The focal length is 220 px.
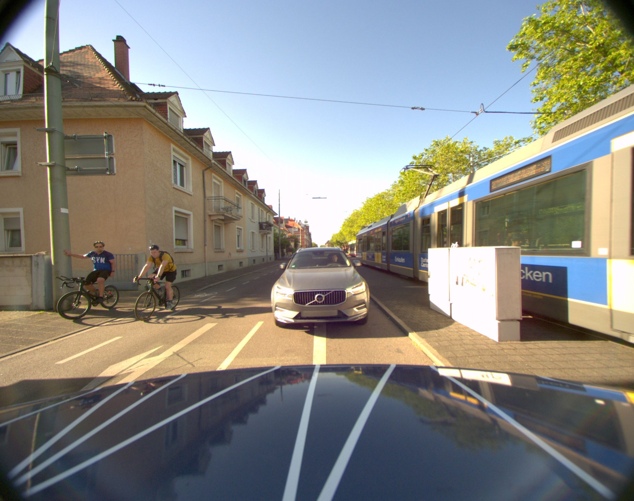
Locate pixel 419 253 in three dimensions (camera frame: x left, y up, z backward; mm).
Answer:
(-3728, -10, -8231)

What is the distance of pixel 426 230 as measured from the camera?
24.4ft

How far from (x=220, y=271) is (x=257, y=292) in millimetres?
8077

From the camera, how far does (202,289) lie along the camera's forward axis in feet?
33.7

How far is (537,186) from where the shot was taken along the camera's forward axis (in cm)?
361

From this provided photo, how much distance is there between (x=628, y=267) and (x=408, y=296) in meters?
4.72

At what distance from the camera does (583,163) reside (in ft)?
9.85

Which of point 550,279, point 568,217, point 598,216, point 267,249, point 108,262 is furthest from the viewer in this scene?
point 267,249

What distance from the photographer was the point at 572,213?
3142 mm

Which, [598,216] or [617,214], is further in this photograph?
[598,216]

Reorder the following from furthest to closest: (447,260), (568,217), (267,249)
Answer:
(267,249), (447,260), (568,217)

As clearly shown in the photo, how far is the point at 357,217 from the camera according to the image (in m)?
78.8

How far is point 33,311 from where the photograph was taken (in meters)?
5.78

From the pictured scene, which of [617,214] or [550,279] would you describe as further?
[550,279]

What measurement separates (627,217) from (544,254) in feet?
3.16

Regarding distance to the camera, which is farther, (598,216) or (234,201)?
(234,201)

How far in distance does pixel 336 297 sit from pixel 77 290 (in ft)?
21.0

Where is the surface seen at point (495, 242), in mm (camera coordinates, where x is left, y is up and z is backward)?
(-5175, 313, -6510)

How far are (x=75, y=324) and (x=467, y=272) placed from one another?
867 centimetres

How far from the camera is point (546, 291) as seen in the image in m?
3.53

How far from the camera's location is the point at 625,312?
2585 mm

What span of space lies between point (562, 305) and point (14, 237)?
59.5 feet

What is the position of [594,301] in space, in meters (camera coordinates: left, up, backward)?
(-3.60, -0.63, -2.90)
